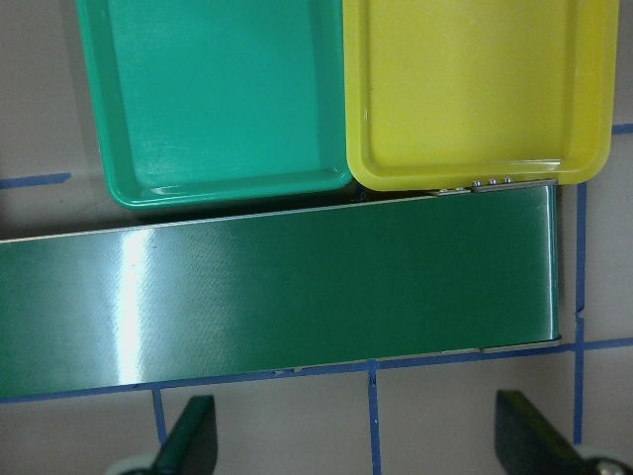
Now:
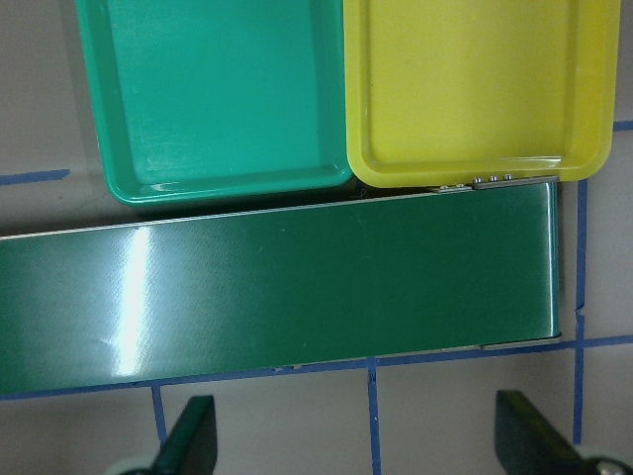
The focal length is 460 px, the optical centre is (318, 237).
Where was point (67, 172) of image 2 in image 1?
[68, 176]
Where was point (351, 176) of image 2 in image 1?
[351, 180]
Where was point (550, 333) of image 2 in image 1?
[549, 336]
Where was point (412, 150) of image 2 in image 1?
[412, 154]
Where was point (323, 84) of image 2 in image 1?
[323, 88]
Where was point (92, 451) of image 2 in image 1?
[92, 454]
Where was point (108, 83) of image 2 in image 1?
[109, 87]
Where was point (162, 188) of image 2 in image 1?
[163, 192]
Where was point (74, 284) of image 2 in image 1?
[75, 287]
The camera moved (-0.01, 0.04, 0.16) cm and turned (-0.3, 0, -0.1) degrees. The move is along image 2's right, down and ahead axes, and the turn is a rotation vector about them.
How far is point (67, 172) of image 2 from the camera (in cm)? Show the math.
Match in image 1: (68, 176)
Lens distortion: small
Corrected for the turn = (68, 176) rotated by (0.3, 0, 0.1) degrees = (68, 173)
Disparity in x = 68 − 67 = 1 px, too small to triangulate
Estimated depth ≈ 47.7 cm
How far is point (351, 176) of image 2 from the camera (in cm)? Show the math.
Match in image 1: (351, 180)
Lens distortion: small
Corrected for the turn = (351, 180) rotated by (0.3, 0, 0.1) degrees = (351, 178)
Disparity in y = 178 − 176 = 2 px, too small to triangulate
Estimated depth ≈ 46.1 cm
